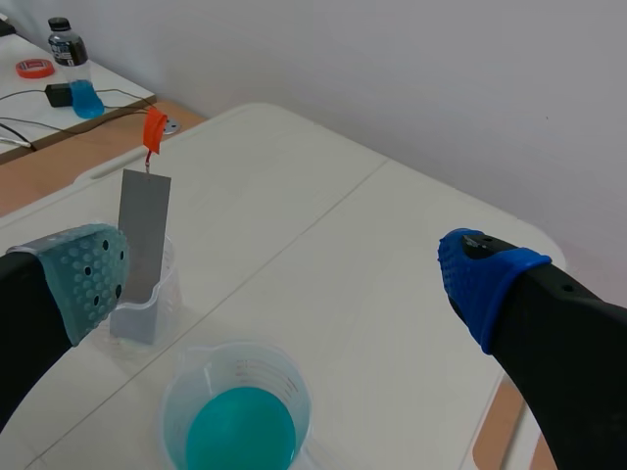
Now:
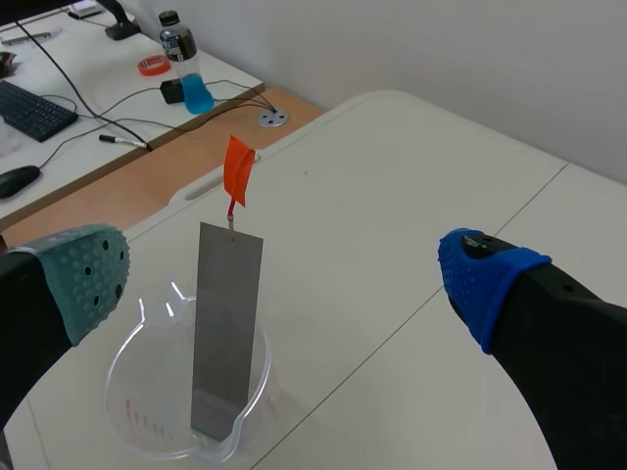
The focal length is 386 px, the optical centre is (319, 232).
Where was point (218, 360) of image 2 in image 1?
[134, 270]
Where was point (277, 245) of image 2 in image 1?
[174, 211]
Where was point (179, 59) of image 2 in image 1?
[69, 64]
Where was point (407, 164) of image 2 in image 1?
[277, 156]
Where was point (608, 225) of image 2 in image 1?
[409, 197]
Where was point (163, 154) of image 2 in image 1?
[49, 154]
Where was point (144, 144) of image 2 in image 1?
[28, 143]
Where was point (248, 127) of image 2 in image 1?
[140, 133]
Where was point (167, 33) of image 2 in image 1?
[56, 38]
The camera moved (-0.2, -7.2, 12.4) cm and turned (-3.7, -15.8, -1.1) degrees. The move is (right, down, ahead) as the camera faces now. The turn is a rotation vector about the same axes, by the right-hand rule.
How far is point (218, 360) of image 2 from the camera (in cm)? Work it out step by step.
In image 1: (134, 270)
Lens distortion: small
Corrected for the turn = (134, 270) rotated by (3.7, 15.8, 1.1) degrees = (252, 240)
Shift in y = 240 - 360 = -120 px
Pixels from centre = 240 - 232 = 8 px
Depth = (focal length · move down - pixels from centre · move ahead) / shift = (386 · (-7.2) - 8 · 12.4) / (-120) = (-2779.2 - 99.2) / (-120) = -2878.4 / (-120) = 24.0 cm
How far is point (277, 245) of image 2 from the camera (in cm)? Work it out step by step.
In image 1: (174, 211)
Lens distortion: small
Corrected for the turn = (174, 211) rotated by (3.7, 15.8, 1.1) degrees = (287, 186)
Shift in y = 186 - 245 = -59 px
Pixels from centre = 186 - 232 = -46 px
Depth = (focal length · move down - pixels from centre · move ahead) / shift = (386 · (-7.2) - (-46) · 12.4) / (-59) = (-2779.2 - (-570.4)) / (-59) = -2208.8 / (-59) = 37.4 cm
